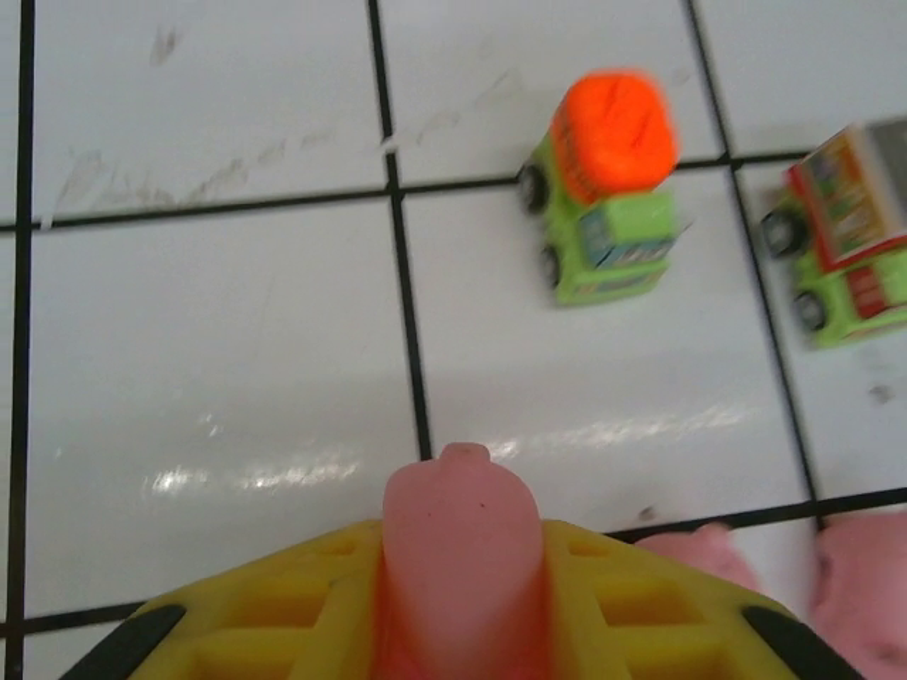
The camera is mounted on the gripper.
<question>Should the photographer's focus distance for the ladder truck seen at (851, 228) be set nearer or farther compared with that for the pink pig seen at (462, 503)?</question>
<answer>farther</answer>
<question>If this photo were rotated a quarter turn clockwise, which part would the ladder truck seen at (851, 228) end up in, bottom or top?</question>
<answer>bottom</answer>
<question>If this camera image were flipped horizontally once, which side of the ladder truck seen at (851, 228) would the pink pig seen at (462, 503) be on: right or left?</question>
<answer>right</answer>
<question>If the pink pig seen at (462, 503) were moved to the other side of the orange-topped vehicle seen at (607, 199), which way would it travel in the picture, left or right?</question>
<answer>right</answer>
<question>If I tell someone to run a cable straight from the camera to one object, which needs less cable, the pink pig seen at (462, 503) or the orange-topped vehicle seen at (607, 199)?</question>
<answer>the pink pig</answer>
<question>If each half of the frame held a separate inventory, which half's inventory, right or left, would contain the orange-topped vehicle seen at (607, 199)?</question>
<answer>right</answer>
